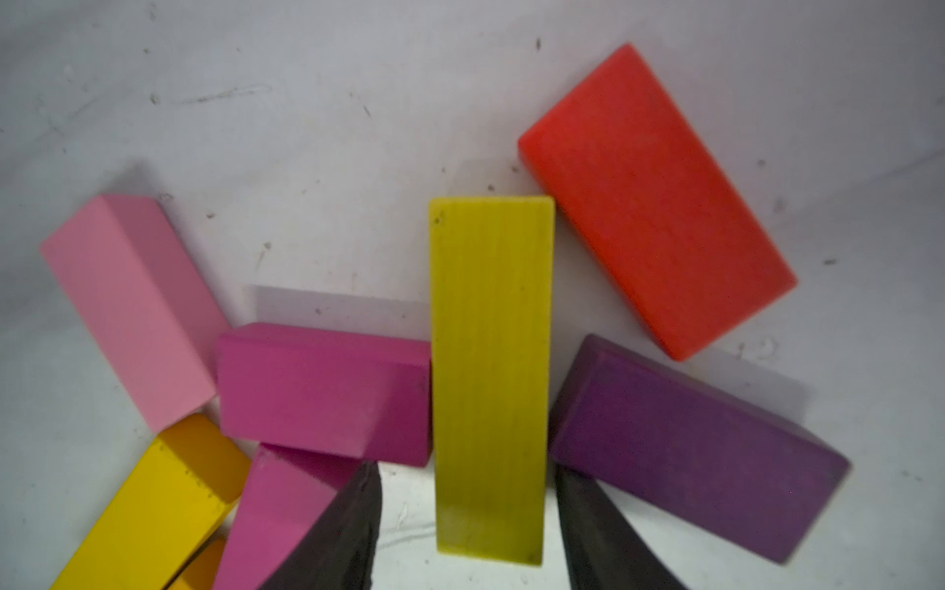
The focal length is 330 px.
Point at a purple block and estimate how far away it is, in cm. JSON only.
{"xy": [690, 449], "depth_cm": 7.8}
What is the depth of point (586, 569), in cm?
7.5
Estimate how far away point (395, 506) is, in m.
0.11
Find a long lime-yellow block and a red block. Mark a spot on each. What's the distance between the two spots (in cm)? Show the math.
Long lime-yellow block: pixel (493, 377), depth ≈ 7.9 cm
Red block: pixel (654, 204), depth ≈ 7.2 cm
Gap in the image plane ≈ 5.1 cm
Depth gap = 7.9 − 7.2 = 0.7 cm
Distance = √(gap in the image plane² + depth gap²) = √(5.1² + 0.7²) = 5.1 cm
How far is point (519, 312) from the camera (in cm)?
7.5
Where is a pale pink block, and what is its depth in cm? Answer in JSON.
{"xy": [132, 307], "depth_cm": 9.4}
